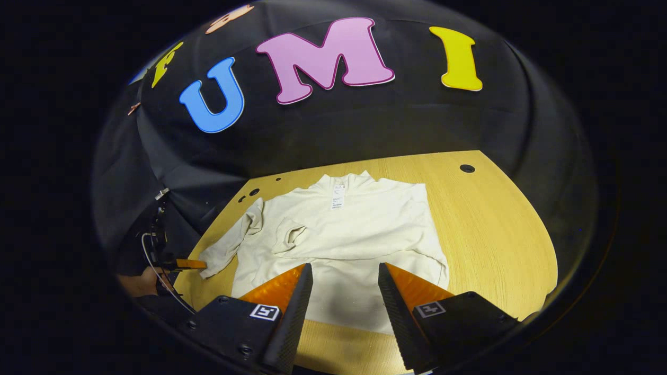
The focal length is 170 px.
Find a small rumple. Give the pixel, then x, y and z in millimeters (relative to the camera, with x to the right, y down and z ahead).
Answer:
[291, 233], at (-105, 129, 397)

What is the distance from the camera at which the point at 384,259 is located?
10.58 inches

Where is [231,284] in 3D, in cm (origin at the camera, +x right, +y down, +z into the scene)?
(-25.9, 27.4, 30.2)

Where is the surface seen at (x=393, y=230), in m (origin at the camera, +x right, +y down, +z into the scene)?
(0.121, 0.098, 0.318)

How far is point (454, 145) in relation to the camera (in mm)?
522

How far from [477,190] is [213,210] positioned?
1212 mm

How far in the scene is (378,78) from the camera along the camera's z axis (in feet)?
1.254

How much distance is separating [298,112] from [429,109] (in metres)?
0.431

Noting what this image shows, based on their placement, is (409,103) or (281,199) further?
(281,199)

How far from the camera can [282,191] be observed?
0.642 meters

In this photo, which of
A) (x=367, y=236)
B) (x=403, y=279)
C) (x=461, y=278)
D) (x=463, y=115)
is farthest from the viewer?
(x=463, y=115)

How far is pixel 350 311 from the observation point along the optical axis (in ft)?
0.637

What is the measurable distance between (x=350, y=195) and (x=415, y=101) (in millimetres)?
400

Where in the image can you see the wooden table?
(500, 231)

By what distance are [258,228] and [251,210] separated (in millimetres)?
91

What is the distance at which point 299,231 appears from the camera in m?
0.403

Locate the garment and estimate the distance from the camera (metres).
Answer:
(341, 231), 0.378 metres

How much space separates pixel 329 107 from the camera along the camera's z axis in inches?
18.77

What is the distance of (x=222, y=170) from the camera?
762mm

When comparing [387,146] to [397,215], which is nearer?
[397,215]
